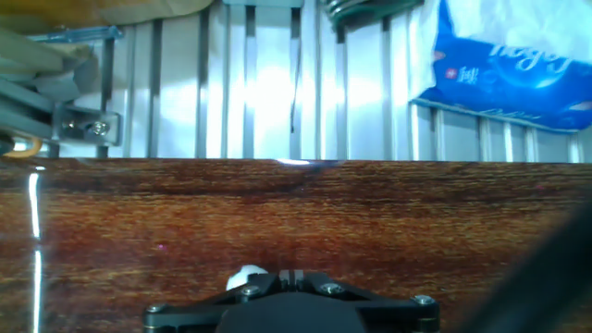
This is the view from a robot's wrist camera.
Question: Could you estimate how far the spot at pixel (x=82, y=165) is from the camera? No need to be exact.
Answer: 34 cm

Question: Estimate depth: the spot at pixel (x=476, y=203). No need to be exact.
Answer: 35 cm

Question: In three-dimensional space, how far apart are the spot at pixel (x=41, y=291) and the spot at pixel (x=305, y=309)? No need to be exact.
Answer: 31 cm

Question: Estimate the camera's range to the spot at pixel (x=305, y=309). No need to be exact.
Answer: 11 cm

